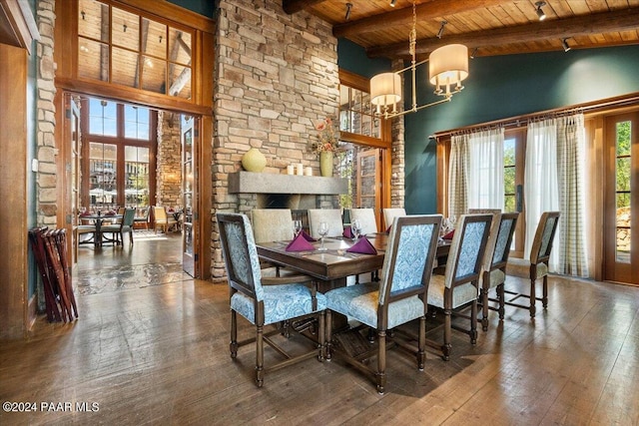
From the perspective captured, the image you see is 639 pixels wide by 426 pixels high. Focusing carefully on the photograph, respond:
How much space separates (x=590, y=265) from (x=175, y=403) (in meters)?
5.11

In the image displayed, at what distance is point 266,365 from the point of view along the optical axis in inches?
80.2

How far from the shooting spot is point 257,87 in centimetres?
436

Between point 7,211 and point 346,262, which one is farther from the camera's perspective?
point 7,211

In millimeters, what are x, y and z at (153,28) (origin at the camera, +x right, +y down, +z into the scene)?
(-2016, -2240, 3844)

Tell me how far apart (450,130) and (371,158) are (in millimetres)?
1641

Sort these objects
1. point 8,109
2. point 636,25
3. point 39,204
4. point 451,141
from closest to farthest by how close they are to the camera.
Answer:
point 8,109 → point 39,204 → point 636,25 → point 451,141

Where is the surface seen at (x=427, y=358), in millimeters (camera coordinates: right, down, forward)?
(728, 980, 2131)

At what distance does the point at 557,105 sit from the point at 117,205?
1217cm

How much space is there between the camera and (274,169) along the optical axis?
454 centimetres

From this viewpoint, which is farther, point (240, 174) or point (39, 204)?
point (240, 174)

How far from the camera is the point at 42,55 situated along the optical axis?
2.75m

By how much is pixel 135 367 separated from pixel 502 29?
557 centimetres

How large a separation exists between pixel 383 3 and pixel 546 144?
2.99 metres

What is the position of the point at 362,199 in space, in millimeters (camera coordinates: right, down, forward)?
(937, -302, 6836)

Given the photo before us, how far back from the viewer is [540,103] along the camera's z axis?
459cm

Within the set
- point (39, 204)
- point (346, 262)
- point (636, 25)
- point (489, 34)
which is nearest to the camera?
point (346, 262)

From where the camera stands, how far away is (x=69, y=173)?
11.7 ft

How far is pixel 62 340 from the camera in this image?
7.72ft

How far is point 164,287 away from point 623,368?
4.17 meters

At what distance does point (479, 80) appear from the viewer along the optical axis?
17.2 ft

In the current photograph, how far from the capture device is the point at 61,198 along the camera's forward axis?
3365 mm

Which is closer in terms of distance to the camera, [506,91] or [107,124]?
[506,91]
